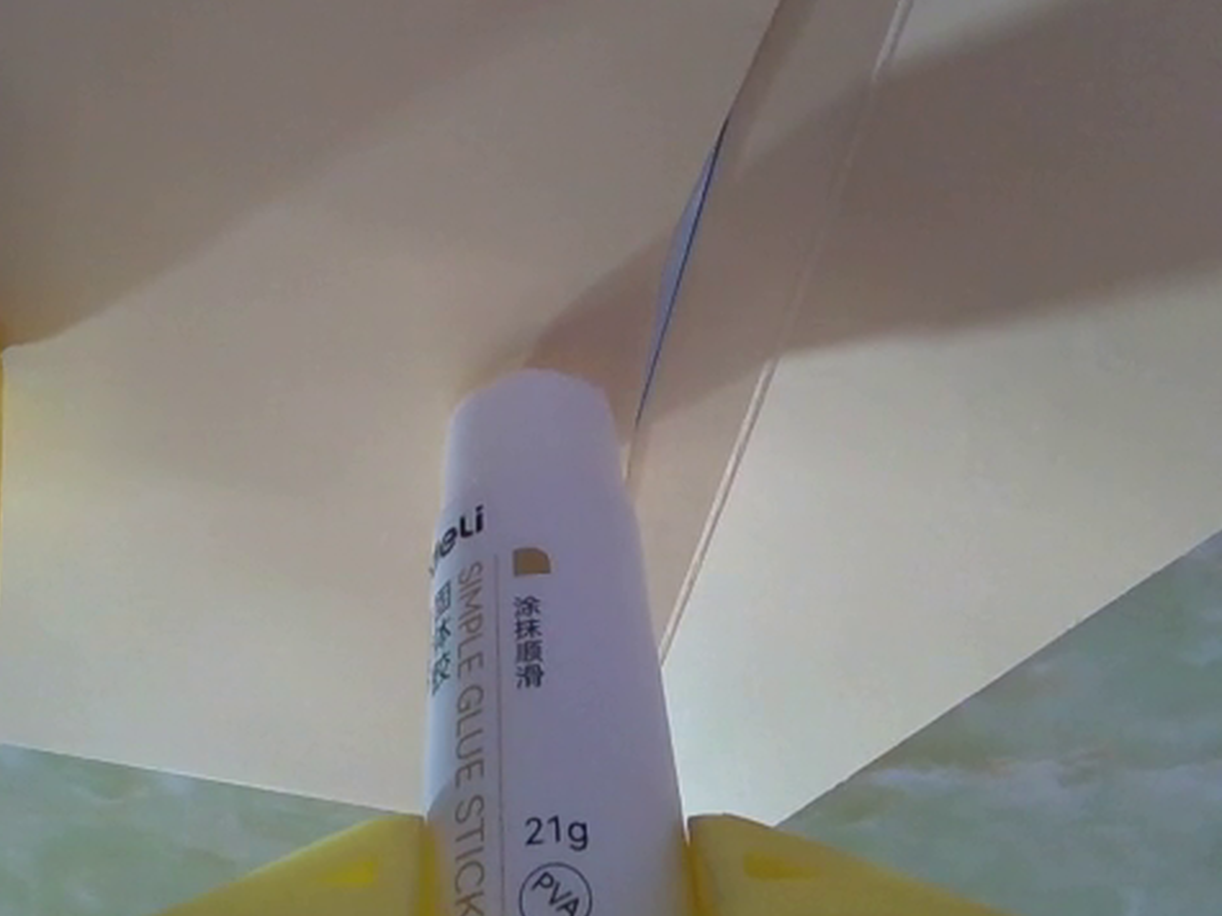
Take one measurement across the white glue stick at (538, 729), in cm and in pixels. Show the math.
True span ≈ 2.2 cm
Edge pixels: (428, 729), (667, 729)
Span in the image = 667 − 428 = 239 px
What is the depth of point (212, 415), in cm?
14.0
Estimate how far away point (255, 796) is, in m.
0.181
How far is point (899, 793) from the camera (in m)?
0.182
